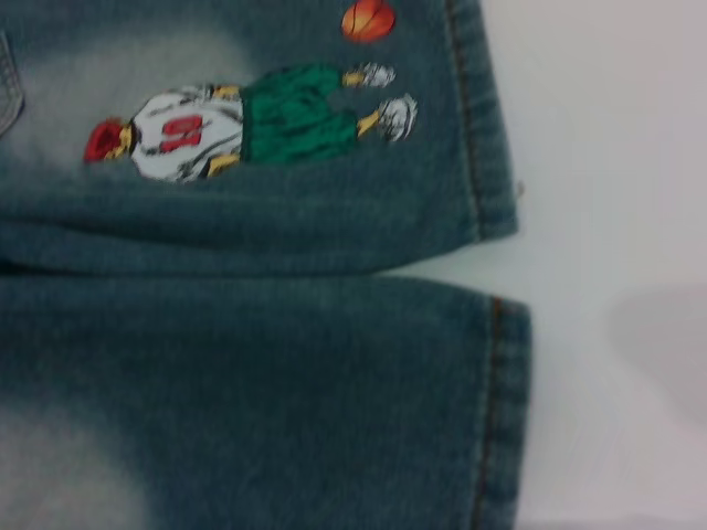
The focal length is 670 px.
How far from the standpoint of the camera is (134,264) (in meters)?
0.290

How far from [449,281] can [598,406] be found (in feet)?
0.244

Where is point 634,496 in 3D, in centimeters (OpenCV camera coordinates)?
(9.4, 7.9, 23.3)

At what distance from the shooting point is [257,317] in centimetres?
27.5

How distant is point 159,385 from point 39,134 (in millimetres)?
167

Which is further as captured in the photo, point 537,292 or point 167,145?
point 167,145

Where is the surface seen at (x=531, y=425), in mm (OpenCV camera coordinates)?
(63, 59, 248)

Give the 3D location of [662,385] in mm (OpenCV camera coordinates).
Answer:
(110, 44, 247)

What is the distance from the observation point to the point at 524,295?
10.63 inches

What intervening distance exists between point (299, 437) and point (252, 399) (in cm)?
2.5

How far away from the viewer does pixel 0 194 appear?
32.4 centimetres

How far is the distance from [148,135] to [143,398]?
140 millimetres

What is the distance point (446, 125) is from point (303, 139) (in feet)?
0.227

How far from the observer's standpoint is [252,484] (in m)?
0.253

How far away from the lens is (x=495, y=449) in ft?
0.803

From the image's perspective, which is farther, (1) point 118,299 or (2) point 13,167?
(2) point 13,167

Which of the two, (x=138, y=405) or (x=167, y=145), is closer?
(x=138, y=405)

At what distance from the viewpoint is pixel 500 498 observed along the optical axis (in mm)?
238

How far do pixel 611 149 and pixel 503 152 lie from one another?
47 millimetres

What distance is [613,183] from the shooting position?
28.7 cm

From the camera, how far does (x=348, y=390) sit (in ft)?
0.859
